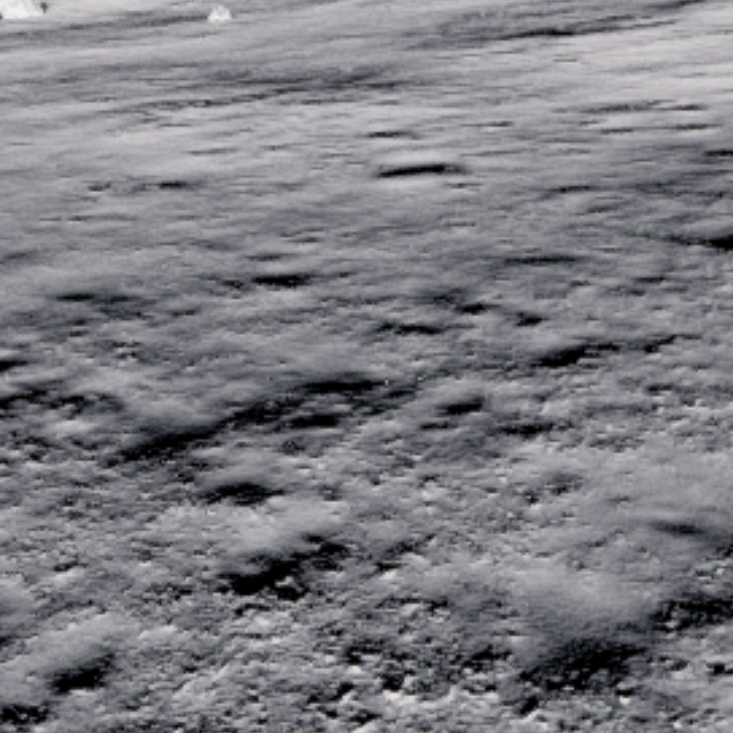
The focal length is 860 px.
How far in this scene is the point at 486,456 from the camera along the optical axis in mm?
7206

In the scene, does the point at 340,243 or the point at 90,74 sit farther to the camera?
the point at 90,74

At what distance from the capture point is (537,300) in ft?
33.1

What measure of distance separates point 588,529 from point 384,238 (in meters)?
7.01

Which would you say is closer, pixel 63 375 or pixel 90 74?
pixel 63 375

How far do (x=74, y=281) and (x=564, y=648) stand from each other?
28.7 ft

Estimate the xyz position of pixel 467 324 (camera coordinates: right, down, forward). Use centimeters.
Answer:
(108, -47, 959)

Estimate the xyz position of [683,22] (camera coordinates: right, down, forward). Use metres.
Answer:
(10.17, -11.18, 28.67)

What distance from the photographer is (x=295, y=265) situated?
11.7 m

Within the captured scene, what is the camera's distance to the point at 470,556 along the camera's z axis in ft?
20.0

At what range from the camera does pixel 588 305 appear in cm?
986

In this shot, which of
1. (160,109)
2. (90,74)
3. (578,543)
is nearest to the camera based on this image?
(578,543)

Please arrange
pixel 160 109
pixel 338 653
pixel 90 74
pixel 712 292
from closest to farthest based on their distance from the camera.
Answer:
pixel 338 653 < pixel 712 292 < pixel 160 109 < pixel 90 74

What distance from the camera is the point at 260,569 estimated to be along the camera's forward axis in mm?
6050

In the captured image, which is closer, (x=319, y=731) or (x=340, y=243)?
(x=319, y=731)

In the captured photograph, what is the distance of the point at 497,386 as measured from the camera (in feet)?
27.2

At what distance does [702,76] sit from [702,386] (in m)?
15.9

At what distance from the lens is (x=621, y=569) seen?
19.3 ft

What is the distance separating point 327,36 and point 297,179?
19.9 m

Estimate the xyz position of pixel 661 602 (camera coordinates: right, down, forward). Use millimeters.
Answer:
(1845, 1486, 5603)

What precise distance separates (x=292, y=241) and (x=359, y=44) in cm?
2036

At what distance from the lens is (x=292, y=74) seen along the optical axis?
2623 centimetres

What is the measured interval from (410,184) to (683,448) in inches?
349
